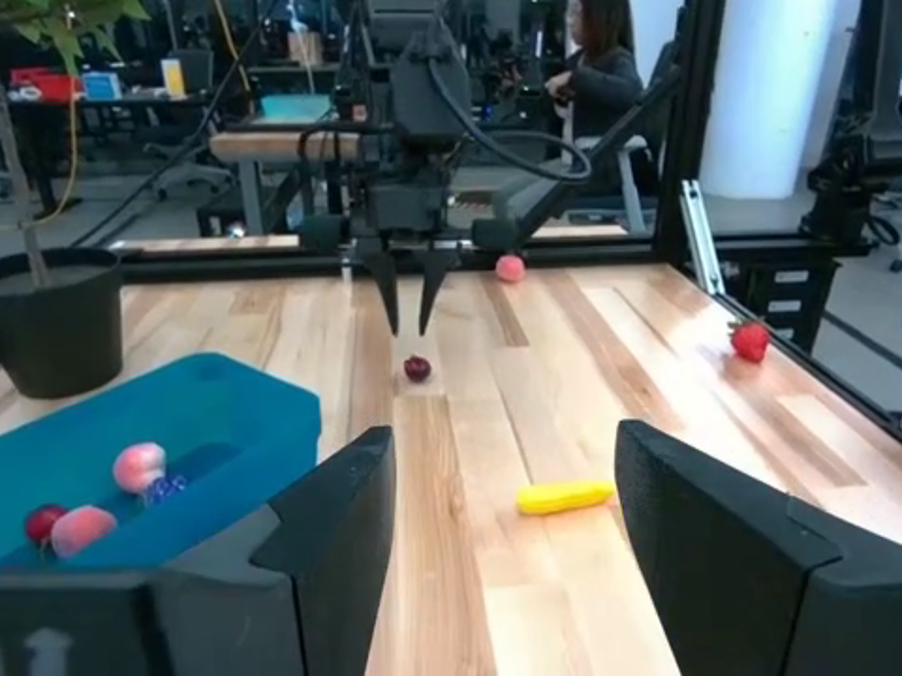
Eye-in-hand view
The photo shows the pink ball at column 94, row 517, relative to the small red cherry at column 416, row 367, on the left.
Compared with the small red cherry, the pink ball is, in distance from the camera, closer.
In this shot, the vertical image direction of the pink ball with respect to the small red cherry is down.
